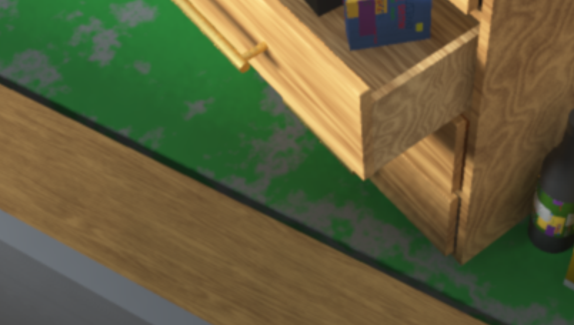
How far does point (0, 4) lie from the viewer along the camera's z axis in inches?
55.81

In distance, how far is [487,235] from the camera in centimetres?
108.8

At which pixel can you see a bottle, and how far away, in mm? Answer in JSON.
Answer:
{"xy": [564, 186], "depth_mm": 981}

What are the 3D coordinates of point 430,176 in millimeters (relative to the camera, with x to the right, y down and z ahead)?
(157, 15, 1015)

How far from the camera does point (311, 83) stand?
812mm

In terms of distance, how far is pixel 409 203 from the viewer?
1098 mm

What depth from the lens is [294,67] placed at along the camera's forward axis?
32.56 inches

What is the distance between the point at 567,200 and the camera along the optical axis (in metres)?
0.997

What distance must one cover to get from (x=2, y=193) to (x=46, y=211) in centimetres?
12.4

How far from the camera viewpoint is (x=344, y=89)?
0.755 metres

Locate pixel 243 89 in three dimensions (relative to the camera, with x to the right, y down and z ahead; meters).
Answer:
(-0.059, -0.100, 1.285)

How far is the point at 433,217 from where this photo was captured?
105.8cm

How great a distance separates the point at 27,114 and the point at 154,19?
3.529ft
